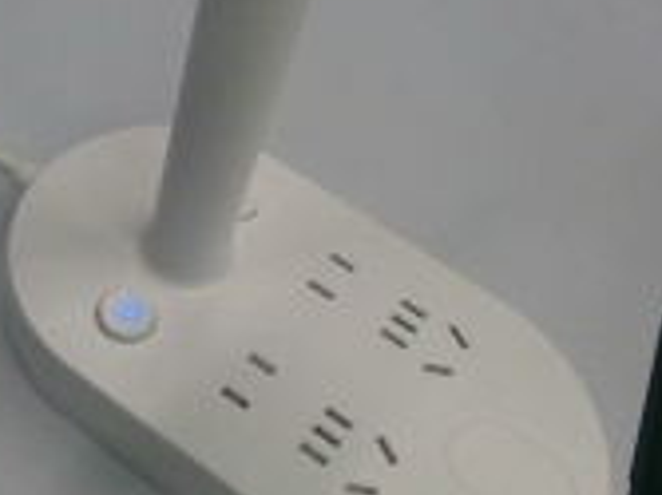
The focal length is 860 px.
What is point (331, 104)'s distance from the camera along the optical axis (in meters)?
0.339

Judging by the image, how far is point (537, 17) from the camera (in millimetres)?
407

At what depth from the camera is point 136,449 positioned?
22.1 centimetres

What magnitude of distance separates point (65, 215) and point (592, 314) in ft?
0.596

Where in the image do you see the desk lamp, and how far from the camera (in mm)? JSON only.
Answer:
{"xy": [311, 405], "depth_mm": 226}

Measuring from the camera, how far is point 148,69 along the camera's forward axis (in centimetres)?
32.3

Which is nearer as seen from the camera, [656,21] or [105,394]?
[105,394]

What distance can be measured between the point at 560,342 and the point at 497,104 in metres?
0.108

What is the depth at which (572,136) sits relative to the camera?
1.201 ft

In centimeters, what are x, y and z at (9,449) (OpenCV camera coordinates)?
(-8.8, 5.6, 22.2)

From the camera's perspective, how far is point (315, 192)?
10.61 inches

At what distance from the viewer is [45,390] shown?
229 mm

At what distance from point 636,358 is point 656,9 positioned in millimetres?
197

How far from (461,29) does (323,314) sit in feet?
0.625

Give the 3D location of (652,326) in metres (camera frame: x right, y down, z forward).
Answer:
(0.105, 0.027, 0.319)

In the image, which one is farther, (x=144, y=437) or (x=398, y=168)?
(x=398, y=168)

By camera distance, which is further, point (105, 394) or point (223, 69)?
point (105, 394)

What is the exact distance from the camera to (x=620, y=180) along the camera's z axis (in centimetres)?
35.9
